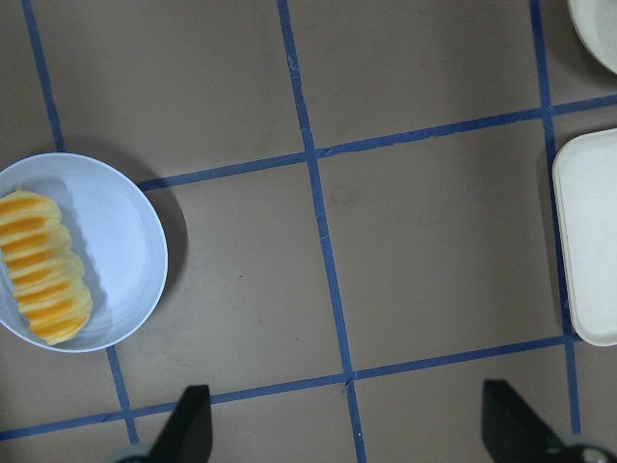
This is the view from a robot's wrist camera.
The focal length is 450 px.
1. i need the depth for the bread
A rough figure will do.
Approximately 0.42 meters.
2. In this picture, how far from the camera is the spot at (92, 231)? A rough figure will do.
Approximately 0.46 meters.
